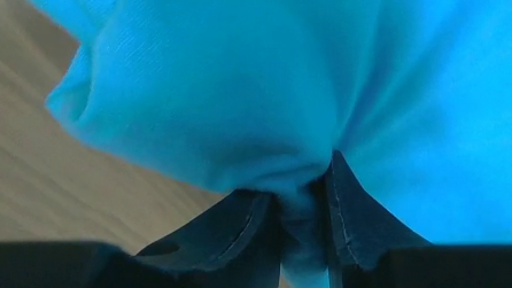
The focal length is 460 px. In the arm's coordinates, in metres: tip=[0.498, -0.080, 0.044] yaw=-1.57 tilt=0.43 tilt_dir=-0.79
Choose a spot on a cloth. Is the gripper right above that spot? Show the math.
Cloth: at (444, 4)
Going straight down, the gripper lands at: (299, 150)
Offset right in the image ≈ 0.045 m
Offset up in the image ≈ 0.048 m
Image right, in the arm's axes = (cos(yaw), sin(yaw)) = (cos(-1.57), sin(-1.57)) = (0.001, -1.000)
Image up, in the arm's axes = (-sin(yaw), cos(yaw)) = (1.000, 0.001)
Move = offset right × image right + offset up × image up = 0.045 × (0.001, -1.000) + 0.048 × (1.000, 0.001) = (0.048, -0.045) m
New position = tip + move = (0.498, -0.080) + (0.048, -0.045) = (0.546, -0.125) m
Distance to move = √(0.048² + (-0.045)²) = 0.066 m
Lined up (within 0.02 m)? 0.066 ≥ 0.02, so no
